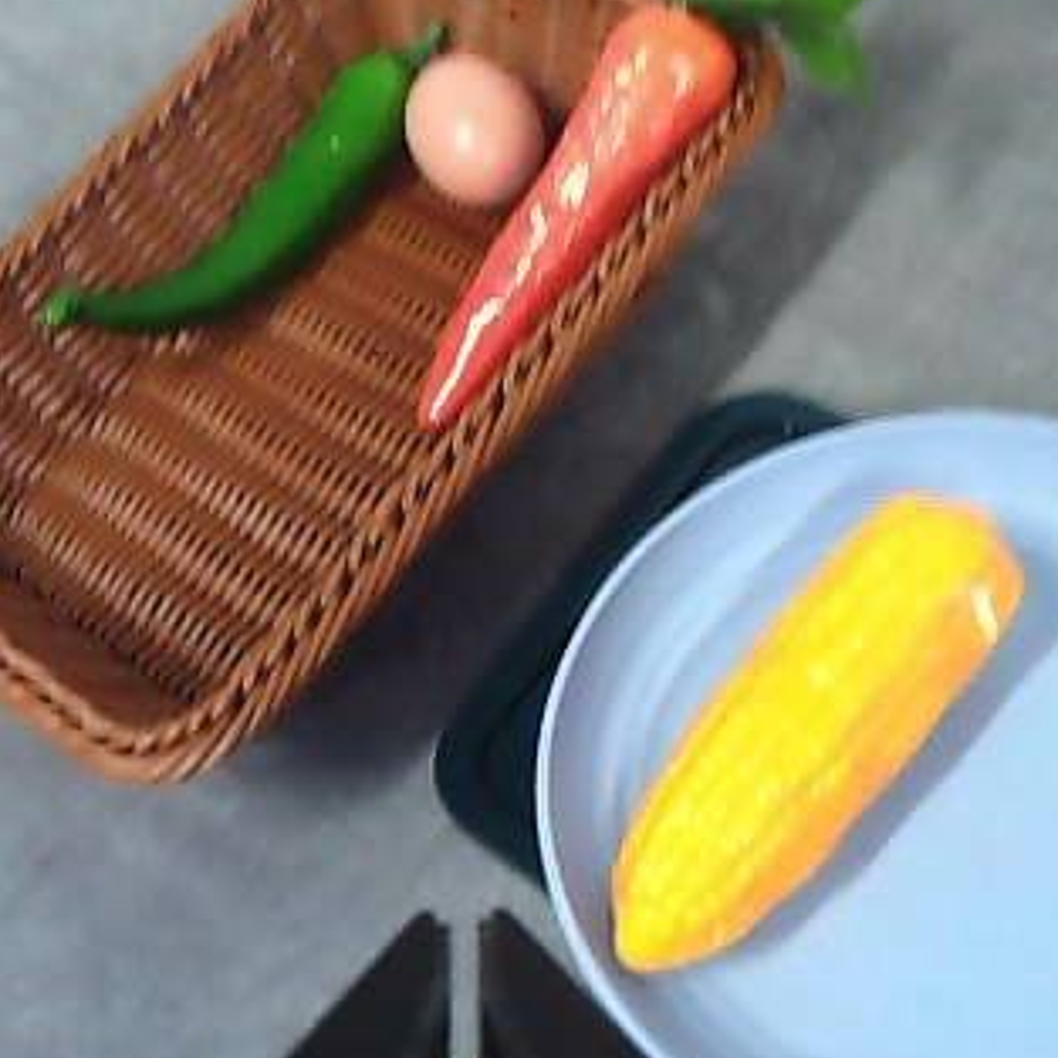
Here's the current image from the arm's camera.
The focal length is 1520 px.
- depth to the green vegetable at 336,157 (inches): 20.1
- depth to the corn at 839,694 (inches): 13.8
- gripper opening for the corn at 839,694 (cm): 4.3
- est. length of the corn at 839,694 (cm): 13.6
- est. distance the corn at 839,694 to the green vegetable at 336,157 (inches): 10.5
